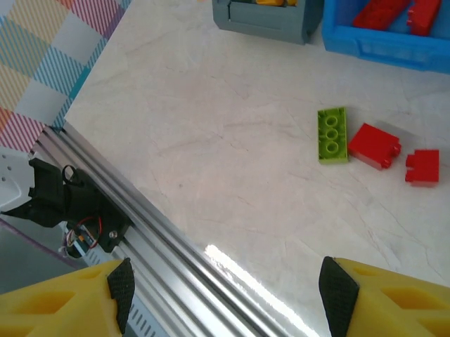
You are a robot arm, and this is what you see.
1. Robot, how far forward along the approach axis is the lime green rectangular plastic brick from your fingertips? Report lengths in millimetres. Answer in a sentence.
Depth-wise, along the approach, the lime green rectangular plastic brick lies in front of the fingers by 252 millimetres.
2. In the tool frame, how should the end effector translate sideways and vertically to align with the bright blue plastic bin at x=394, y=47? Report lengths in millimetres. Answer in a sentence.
To line the gripper up with the bright blue plastic bin at x=394, y=47 in its own frame, it should move 174 millimetres right and 61 millimetres up.
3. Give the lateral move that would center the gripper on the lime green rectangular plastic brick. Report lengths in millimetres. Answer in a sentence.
Measured left/right from the fingertips, the lime green rectangular plastic brick sits 128 millimetres right.
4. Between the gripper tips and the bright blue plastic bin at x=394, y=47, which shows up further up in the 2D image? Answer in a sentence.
In the 2D image, the bright blue plastic bin at x=394, y=47 appears further up.
